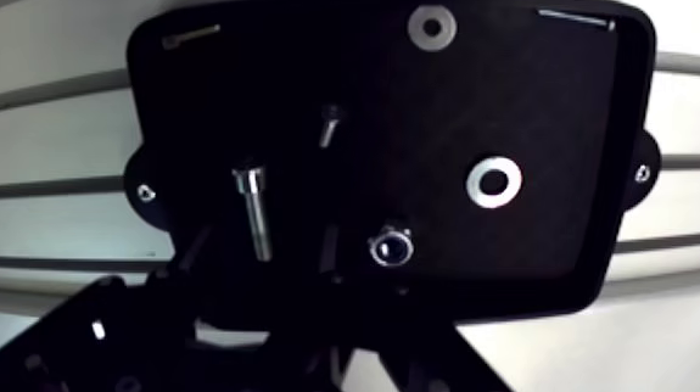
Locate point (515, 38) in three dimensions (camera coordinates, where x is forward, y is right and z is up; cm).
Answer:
(16.1, 6.2, 6.0)

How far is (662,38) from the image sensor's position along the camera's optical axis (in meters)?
0.159

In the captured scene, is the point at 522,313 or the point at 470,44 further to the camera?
the point at 522,313

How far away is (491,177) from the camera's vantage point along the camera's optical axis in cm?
19.0

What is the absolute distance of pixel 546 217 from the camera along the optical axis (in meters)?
0.201

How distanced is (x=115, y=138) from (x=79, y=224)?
0.197ft

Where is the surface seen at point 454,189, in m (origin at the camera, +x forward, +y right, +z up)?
(0.195, 0.044, 0.003)

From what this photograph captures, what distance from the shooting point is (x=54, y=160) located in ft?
0.644

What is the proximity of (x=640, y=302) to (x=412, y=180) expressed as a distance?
157 mm

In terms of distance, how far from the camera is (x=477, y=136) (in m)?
0.182

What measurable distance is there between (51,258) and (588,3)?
0.975 feet

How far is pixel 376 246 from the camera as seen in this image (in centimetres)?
19.7

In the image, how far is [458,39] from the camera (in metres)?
0.163

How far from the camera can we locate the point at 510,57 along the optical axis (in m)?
0.165

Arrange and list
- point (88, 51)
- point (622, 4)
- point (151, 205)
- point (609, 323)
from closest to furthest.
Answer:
point (622, 4), point (88, 51), point (151, 205), point (609, 323)

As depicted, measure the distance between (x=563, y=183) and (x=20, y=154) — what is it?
0.263m

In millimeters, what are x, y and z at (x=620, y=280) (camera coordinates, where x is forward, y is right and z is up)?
(227, 151, -47)

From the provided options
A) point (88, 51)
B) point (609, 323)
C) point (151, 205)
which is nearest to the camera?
point (88, 51)

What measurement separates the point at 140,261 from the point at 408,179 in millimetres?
144

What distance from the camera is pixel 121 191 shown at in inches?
8.09

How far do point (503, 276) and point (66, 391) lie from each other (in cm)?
19.3

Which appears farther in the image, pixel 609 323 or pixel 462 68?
pixel 609 323

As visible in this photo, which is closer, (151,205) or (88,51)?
(88,51)
